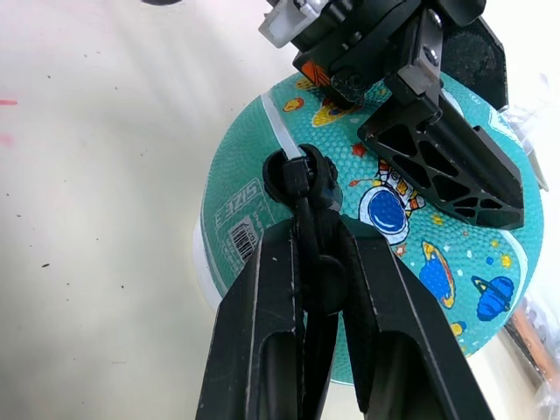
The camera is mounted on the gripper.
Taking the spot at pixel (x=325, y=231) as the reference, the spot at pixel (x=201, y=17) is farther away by 229 millimetres.
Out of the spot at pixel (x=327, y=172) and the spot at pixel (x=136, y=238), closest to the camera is the spot at pixel (x=327, y=172).
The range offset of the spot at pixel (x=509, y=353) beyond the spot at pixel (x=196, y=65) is 168 millimetres.
